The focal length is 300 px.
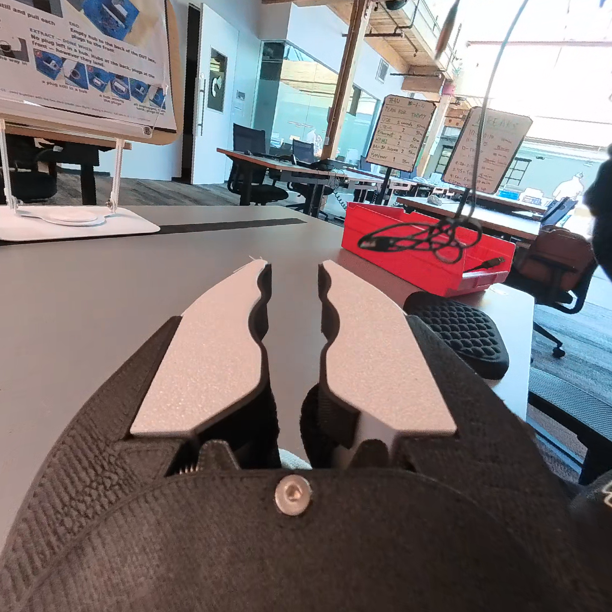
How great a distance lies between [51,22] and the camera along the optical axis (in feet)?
1.150

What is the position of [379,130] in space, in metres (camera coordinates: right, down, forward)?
(0.367, -0.900, 1.499)

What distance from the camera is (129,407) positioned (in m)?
0.068

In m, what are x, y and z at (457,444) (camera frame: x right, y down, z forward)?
(0.030, 0.027, 0.063)

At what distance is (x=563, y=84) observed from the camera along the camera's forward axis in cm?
470.2

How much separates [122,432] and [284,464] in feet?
0.507

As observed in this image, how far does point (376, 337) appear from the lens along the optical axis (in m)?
0.087

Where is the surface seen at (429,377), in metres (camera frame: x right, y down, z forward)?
(0.030, 0.017, 0.077)

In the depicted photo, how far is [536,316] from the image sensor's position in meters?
2.682

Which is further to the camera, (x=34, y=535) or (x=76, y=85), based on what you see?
(x=76, y=85)

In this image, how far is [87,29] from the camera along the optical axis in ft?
1.242

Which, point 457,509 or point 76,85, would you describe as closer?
point 457,509

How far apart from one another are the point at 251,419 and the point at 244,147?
11.382 feet

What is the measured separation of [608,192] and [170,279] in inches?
22.05

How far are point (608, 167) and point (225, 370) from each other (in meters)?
0.530

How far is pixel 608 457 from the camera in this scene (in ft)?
1.293

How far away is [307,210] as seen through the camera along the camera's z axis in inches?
140.45

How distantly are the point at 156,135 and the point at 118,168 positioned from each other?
0.089 metres

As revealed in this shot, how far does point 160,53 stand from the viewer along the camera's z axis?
455 mm

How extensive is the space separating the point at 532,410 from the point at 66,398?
72.77 inches
